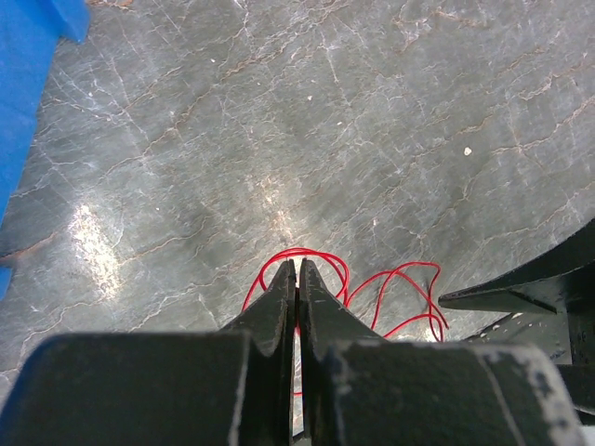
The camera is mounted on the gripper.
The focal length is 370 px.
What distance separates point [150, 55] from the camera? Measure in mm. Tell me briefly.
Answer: Looking through the camera, point [150, 55] is about 199 mm away.
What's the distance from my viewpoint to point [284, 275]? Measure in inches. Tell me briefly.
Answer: From the lens, point [284, 275] is about 4.9 in away.
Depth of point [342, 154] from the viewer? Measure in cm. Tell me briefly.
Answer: From the viewpoint of this photo, point [342, 154] is 24.6 cm away.
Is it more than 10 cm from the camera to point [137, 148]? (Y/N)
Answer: Y
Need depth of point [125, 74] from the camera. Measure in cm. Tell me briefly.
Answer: From where the picture was taken, point [125, 74] is about 19.6 cm away.
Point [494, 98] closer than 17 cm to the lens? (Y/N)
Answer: N
